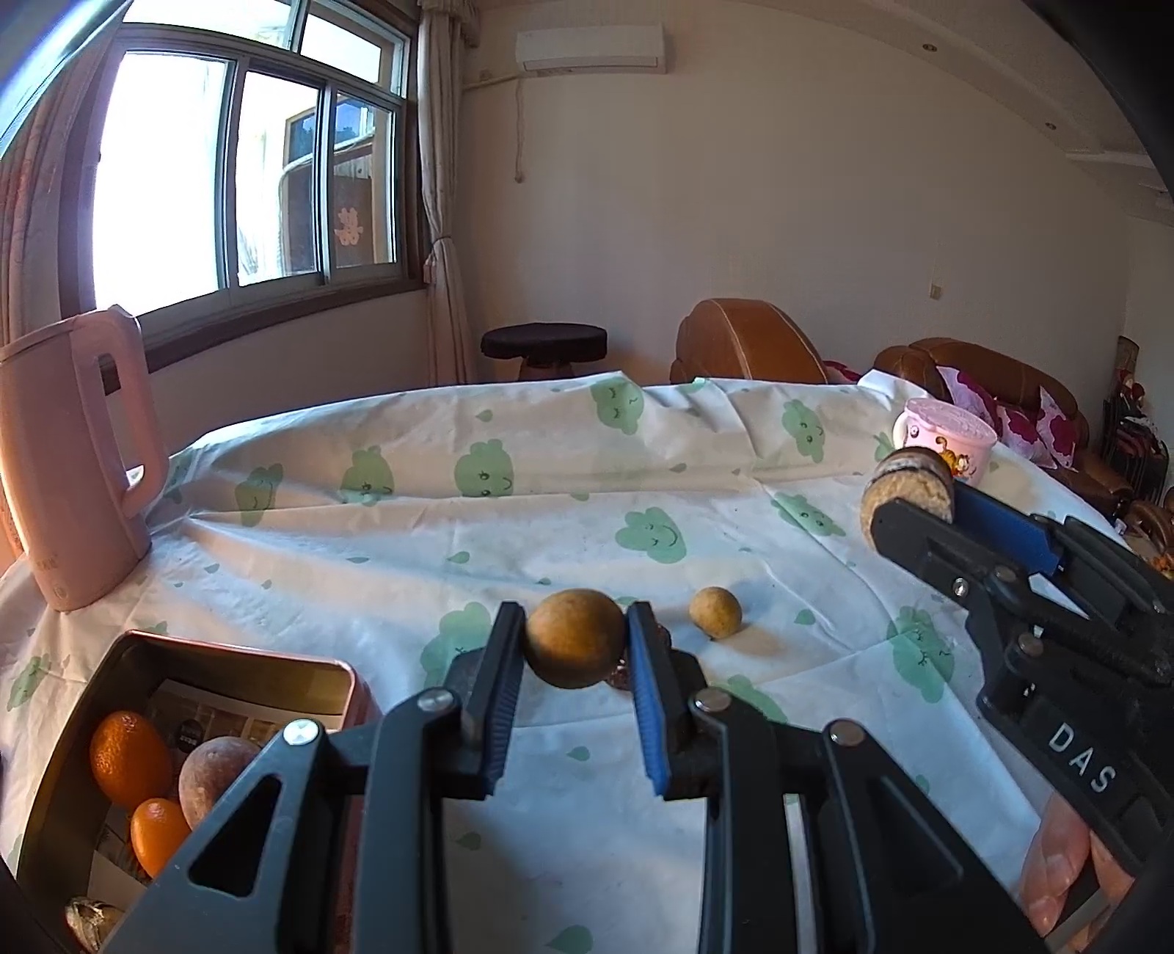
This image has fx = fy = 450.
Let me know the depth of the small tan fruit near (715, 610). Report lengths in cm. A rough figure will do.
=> 20 centimetres
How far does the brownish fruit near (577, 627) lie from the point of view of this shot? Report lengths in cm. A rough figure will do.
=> 10 centimetres
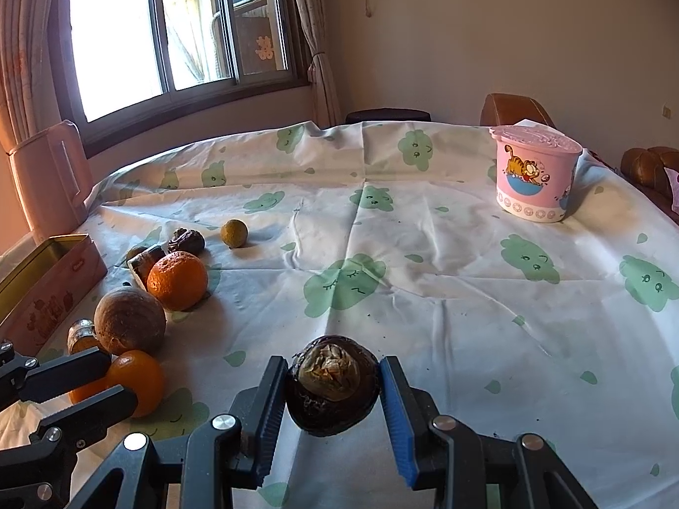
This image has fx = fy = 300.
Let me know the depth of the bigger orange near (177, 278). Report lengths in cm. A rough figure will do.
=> 19 centimetres
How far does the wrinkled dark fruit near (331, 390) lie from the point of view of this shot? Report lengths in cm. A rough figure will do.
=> 10 centimetres
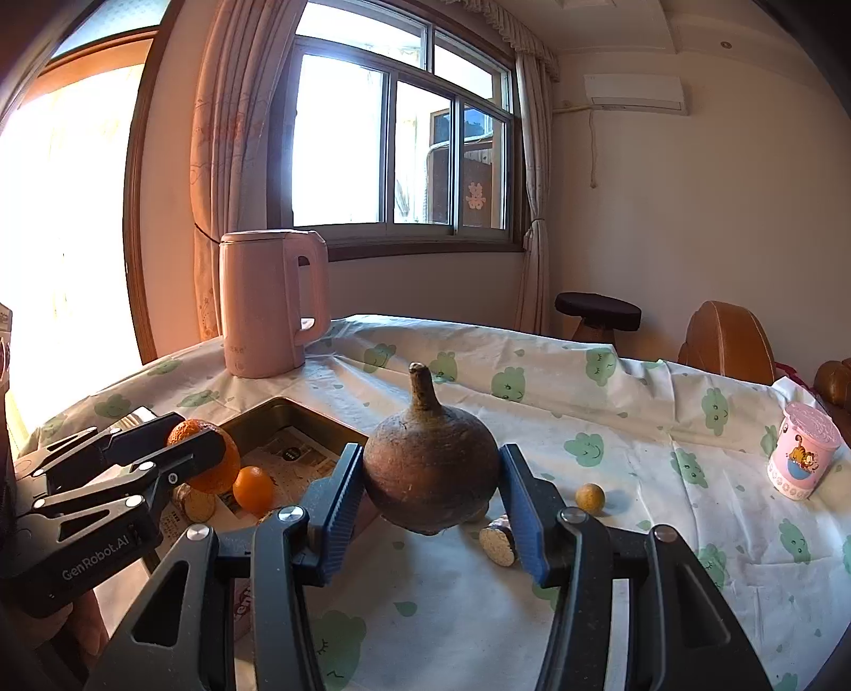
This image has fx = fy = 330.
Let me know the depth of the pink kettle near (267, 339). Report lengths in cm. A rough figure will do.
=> 44 centimetres
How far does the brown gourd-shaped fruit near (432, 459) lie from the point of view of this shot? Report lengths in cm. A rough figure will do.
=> 10 centimetres
